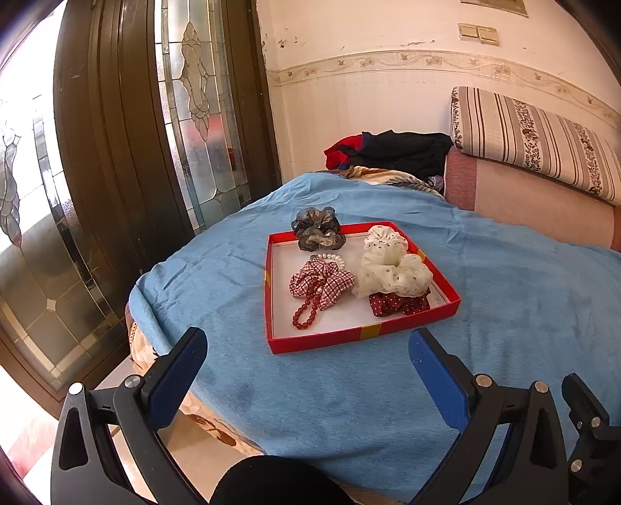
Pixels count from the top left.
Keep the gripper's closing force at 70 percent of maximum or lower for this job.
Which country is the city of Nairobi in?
Kenya
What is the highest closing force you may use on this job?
70 percent of maximum
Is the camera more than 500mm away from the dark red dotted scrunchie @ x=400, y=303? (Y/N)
N.
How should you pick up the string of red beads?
Gently, without tugging on the string.
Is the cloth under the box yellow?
No, it's blue.
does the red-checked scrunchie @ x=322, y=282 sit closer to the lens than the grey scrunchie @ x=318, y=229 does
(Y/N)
Y.
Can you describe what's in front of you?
A shallow red-edged box of scrunchies and beaded pieces sits on a blue cloth, with dark gripper jaws in the foreground, leaded glass panels on the left and a striped cushion at the back.
